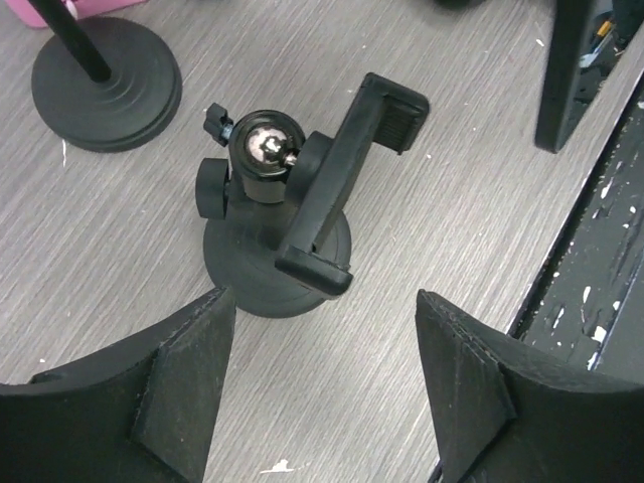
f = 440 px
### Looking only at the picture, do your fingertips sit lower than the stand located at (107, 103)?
Yes.

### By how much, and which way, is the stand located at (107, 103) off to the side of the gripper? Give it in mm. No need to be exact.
About 168 mm to the left, I think.

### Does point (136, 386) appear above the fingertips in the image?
No.

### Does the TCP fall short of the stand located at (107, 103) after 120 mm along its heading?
yes

